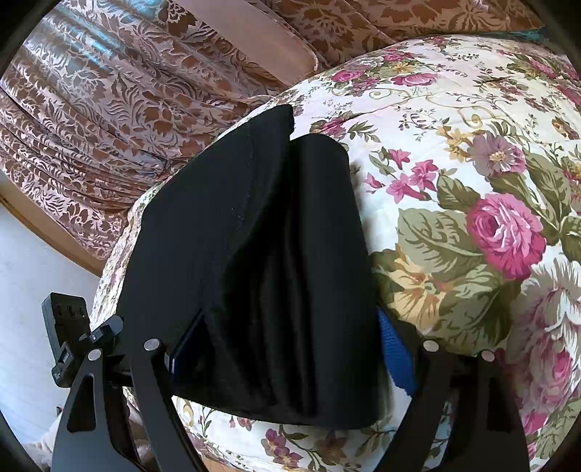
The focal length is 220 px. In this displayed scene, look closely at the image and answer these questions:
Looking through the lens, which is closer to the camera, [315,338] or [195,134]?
[315,338]

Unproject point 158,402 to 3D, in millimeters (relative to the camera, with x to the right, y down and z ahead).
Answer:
(-39, 47, 45)

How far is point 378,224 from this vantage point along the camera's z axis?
13.3cm

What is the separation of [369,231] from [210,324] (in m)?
0.107

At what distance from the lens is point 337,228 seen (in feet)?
0.386

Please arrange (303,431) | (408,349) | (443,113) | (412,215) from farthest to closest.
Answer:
1. (443,113)
2. (412,215)
3. (303,431)
4. (408,349)

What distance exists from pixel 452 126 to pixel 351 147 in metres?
0.100

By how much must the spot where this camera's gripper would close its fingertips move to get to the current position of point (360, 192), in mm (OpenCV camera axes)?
(51, -74, 28)

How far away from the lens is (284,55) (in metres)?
0.327

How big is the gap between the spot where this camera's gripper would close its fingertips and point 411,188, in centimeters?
11.0

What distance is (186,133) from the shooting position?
1.667 feet

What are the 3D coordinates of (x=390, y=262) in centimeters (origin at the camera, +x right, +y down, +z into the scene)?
(5.5, 1.1, 11.5)

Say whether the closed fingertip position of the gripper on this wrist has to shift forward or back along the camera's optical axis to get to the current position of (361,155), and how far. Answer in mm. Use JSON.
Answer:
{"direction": "forward", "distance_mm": 48}

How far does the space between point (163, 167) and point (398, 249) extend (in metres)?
0.701

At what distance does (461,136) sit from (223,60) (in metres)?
0.512

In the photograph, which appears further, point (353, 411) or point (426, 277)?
point (426, 277)

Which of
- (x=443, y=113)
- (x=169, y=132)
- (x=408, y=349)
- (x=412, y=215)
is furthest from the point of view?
(x=169, y=132)

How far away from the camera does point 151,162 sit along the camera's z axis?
557 mm

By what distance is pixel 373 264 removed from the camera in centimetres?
12.1

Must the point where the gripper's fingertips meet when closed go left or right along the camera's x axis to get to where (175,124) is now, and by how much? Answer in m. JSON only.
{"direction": "left", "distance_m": 0.305}

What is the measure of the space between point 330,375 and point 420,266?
2.78 inches

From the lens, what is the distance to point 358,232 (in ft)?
0.398

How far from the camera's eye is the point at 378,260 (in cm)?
12.0

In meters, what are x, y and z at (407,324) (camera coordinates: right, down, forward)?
(0.052, 0.035, 0.084)

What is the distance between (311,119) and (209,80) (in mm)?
298

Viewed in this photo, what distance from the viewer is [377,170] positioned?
16.0cm

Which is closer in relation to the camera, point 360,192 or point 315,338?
point 315,338
